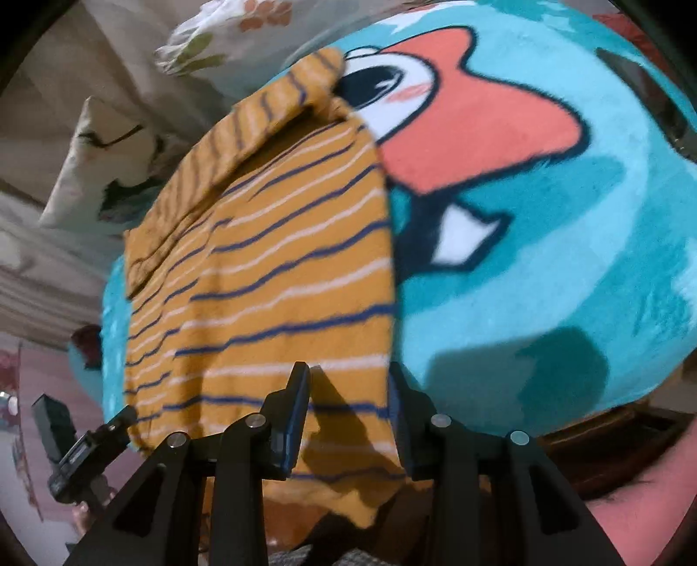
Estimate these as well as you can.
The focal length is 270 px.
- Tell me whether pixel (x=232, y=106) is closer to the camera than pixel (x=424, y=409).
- no
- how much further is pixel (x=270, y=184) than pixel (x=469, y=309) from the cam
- It's 82 millimeters farther away.
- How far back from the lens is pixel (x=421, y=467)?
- Its depth is about 61 millimeters.
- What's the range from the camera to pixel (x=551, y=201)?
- Somewhere near 104 millimeters.
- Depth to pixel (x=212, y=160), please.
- The depth is 250 millimeters.
